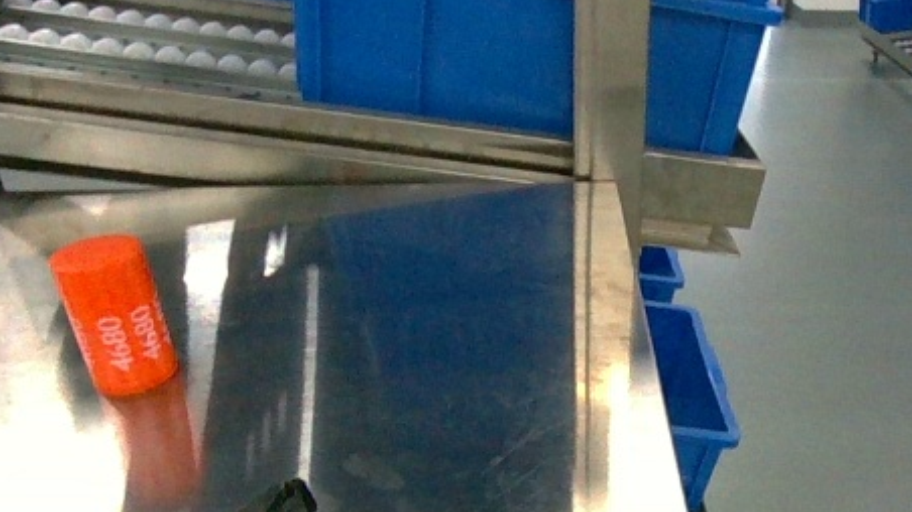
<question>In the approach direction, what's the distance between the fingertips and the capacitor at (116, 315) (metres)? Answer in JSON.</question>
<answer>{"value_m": 0.310}</answer>
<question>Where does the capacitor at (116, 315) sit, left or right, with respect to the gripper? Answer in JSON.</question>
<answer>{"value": "left"}</answer>
